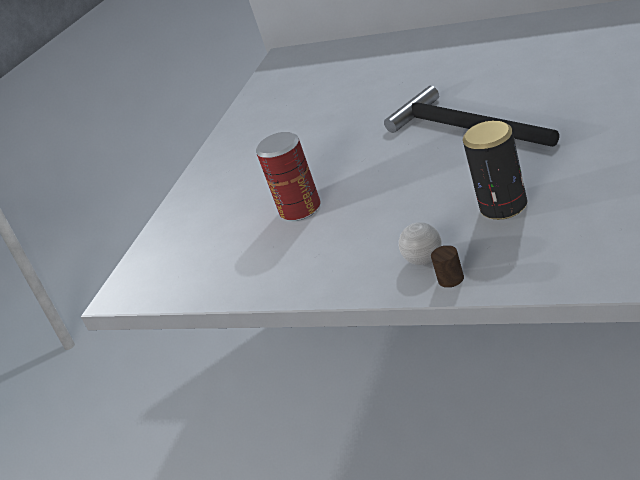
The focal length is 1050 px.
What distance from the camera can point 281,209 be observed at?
156.6 centimetres

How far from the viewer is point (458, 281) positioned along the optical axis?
4.370 ft

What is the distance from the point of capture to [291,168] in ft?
4.99

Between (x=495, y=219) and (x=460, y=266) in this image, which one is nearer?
(x=460, y=266)

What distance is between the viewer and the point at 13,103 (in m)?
4.04

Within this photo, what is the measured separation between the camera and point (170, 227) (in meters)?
1.67

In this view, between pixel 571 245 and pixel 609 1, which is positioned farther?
pixel 609 1

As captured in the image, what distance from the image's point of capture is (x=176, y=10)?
4371mm

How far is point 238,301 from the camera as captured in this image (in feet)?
4.74

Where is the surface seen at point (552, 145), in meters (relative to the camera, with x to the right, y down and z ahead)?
(0.340, -0.138, 1.529)

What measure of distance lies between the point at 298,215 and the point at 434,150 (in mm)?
242

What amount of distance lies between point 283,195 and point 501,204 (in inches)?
12.97

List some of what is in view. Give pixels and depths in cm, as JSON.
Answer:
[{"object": "can", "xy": [495, 169], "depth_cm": 137.3}, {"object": "hammer", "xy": [462, 119], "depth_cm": 163.5}]

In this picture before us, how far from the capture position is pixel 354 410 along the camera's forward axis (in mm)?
2094

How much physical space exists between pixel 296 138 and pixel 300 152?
0.069 ft

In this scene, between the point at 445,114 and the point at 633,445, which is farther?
the point at 633,445

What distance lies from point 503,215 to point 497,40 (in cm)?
56.8

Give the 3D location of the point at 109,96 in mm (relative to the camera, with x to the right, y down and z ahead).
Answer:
(-768, -523, 3814)
